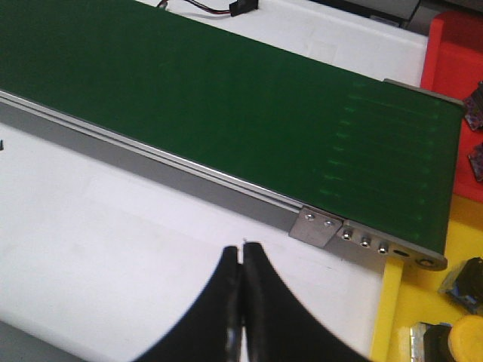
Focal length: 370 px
Prompt: The yellow button seen at [465, 339] — how far ahead of the fingertips along the approach axis?
A: 3.7in
B: 22.8in
C: 6.8in
D: 12.4in
Response: A: 3.7in

Prompt: Which way must you shift to be aligned with the yellow button seen at [465, 339]: left or right?
A: right
B: left
Response: A: right

Prompt: In the camera on the hand, the yellow button seen at [465, 339] is how much up or down from the gripper center line?
A: 4.6in down
B: 4.6in up
Response: A: 4.6in down

